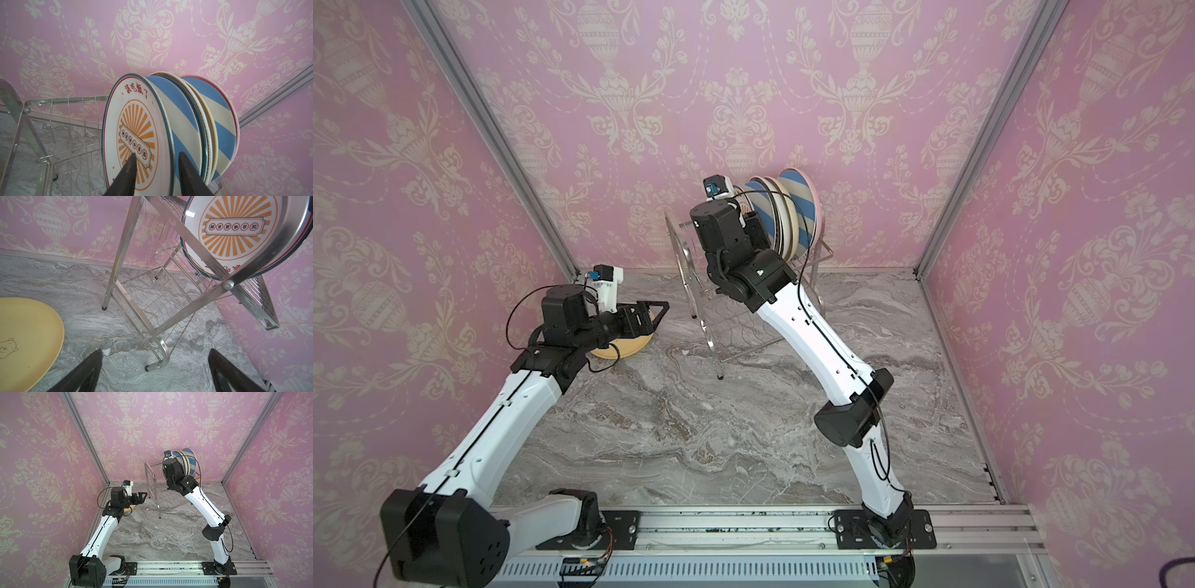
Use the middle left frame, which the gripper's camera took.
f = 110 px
Query: Could you tell me the side and height adjustment to line the gripper up with the dish rack near (119, 263)?
a) left: 7.3 centimetres; down: 3.3 centimetres b) left: 7.3 centimetres; up: 3.3 centimetres c) right: 7.3 centimetres; up: 3.3 centimetres d) right: 7.3 centimetres; down: 3.3 centimetres
Result: b)
Query: Relative to the TCP, is the yellow plate near (28, 332) off to the right?
a) Yes b) No
Result: b)
Query: the depth at the yellow plate near (28, 332)?
a) 11.7 centimetres b) 25.2 centimetres
Result: b)
